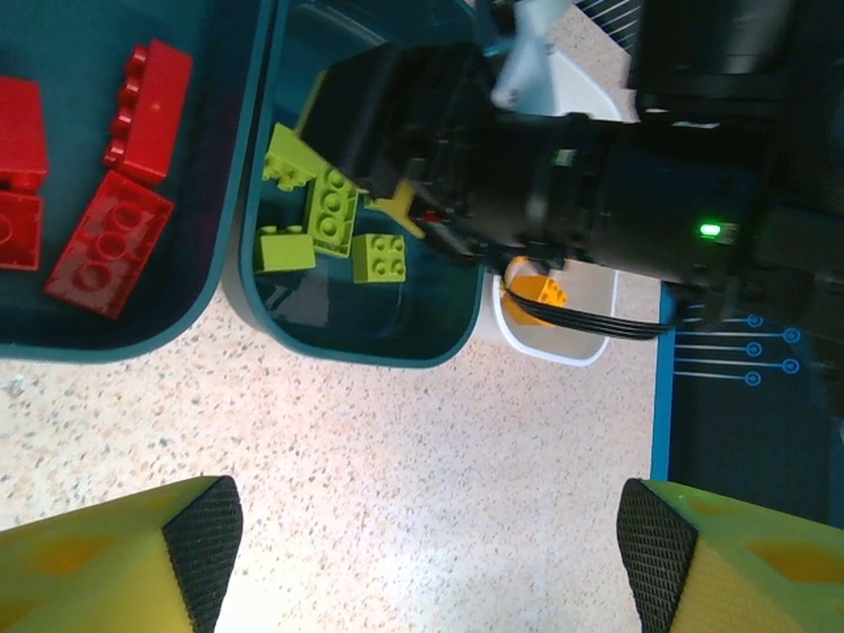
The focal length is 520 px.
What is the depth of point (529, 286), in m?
0.44
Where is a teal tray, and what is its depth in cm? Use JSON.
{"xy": [417, 322], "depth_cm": 37.3}
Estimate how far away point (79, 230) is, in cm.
23.4
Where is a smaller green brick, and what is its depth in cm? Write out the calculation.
Position in the image: (376, 253)
Opposite edges: (352, 259), (404, 257)
Size in pixels = √((404 − 352)² + (259 − 257)²) = 52 px
Real size ≈ 3.6 cm
Depth = focal length × real size / size in pixels = 520 × 3.6 / 52 = 36.0 cm
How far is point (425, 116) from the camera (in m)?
0.19
